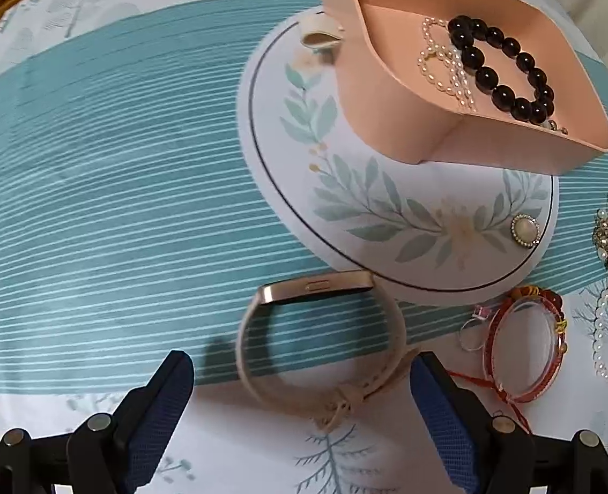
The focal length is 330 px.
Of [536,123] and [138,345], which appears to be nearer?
[138,345]

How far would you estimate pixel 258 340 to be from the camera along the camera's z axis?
0.432ft

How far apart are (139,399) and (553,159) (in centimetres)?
22.3

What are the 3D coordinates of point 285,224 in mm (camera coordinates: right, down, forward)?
(-8, -10, 143)

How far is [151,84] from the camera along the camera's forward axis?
152mm

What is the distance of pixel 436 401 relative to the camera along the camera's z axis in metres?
0.086

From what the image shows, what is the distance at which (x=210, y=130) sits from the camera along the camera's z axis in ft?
0.488

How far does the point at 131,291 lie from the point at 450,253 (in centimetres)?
14.8

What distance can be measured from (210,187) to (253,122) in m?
0.039

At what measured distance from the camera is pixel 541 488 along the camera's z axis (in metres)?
0.127

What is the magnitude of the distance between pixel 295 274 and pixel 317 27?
0.120 metres

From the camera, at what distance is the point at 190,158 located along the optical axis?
5.70 inches

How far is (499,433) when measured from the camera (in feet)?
0.209

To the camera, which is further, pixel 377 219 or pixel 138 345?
pixel 377 219

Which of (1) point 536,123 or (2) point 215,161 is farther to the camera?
(1) point 536,123

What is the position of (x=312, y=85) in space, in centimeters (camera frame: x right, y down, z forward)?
(0.5, -8.6, 16.0)

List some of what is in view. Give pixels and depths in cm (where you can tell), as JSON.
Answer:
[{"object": "black bead bracelet", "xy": [504, 62]}, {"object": "pearl strand", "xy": [442, 62]}, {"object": "small white ring holder", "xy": [321, 32]}, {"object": "red bangle", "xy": [521, 345]}, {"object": "pearl brooch", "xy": [524, 229], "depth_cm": 15.5}, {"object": "beige watch band", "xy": [315, 329]}]

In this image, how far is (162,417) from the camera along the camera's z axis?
0.266ft
